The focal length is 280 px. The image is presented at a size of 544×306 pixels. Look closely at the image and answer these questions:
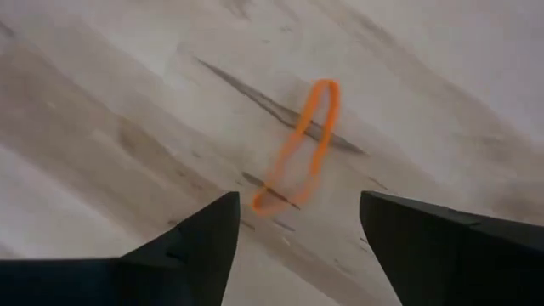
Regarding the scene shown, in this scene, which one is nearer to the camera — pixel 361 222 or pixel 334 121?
pixel 361 222

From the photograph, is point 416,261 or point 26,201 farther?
point 26,201

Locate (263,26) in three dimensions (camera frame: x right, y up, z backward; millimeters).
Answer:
(-6, 69, -147)

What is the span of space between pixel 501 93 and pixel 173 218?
0.19 metres

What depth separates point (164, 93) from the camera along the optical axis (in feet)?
0.50

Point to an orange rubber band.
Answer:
(296, 143)

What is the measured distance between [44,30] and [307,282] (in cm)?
20.4

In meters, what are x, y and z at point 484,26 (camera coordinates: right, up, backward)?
(0.111, 0.067, -0.143)

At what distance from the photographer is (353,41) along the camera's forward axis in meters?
0.15

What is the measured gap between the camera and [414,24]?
0.14 meters

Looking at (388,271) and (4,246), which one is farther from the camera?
(4,246)

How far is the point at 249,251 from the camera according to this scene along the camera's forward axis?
15.7cm

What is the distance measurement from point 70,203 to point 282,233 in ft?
0.41

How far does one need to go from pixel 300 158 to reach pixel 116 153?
10.4 centimetres

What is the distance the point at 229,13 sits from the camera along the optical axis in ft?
0.48

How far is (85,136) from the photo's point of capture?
155 mm

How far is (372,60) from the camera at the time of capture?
0.480 ft

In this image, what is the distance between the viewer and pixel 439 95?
0.15m
